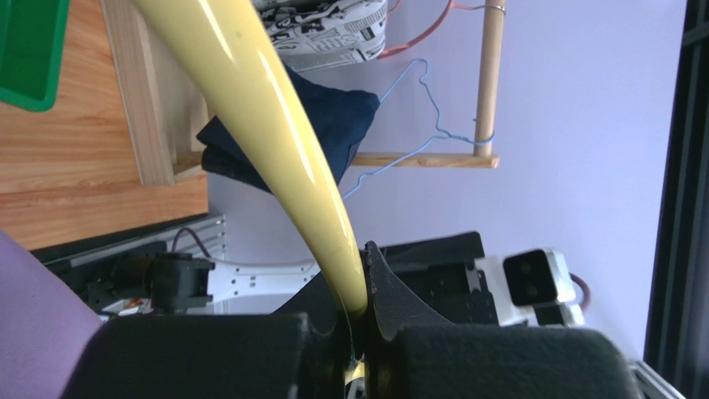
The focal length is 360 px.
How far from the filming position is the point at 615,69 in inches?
26.30

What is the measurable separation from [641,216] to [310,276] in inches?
25.65

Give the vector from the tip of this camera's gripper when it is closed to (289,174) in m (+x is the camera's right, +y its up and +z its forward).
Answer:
(-0.010, 0.023, -0.093)

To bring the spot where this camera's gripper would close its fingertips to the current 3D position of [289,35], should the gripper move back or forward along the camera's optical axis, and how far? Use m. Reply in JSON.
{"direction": "forward", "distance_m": 0.343}

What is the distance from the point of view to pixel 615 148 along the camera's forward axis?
2.259 ft

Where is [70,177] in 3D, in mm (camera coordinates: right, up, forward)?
(-380, 33, 467)

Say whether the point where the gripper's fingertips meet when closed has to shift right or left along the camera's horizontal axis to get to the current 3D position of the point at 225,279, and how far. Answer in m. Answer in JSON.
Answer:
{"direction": "left", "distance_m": 0.197}

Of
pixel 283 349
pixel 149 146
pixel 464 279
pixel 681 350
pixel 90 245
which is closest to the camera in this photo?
pixel 283 349

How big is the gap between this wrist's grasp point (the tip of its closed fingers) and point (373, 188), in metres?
0.63

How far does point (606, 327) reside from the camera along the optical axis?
737mm

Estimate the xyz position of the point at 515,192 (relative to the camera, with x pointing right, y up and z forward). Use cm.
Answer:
(31.8, 2.2, 72.9)

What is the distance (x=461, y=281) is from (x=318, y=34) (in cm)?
38.5

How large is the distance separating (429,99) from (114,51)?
53.7 centimetres

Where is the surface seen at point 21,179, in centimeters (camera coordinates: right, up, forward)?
(-38.8, 2.7, 40.9)

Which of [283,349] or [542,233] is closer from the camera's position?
[283,349]

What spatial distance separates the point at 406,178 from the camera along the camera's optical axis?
0.76 meters

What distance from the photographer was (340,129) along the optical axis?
574 millimetres

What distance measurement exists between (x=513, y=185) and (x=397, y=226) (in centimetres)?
25.1

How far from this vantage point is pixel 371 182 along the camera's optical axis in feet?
2.54

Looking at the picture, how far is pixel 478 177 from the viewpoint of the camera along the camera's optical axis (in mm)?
737

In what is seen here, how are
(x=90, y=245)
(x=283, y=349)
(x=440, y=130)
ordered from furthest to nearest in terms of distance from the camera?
(x=440, y=130)
(x=90, y=245)
(x=283, y=349)

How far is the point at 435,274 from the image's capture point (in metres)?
0.28

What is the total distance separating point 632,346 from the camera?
73.5 cm

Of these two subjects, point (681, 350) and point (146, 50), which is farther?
point (681, 350)

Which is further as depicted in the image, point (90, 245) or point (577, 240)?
point (577, 240)

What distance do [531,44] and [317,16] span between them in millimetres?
448

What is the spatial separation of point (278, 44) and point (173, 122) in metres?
0.28
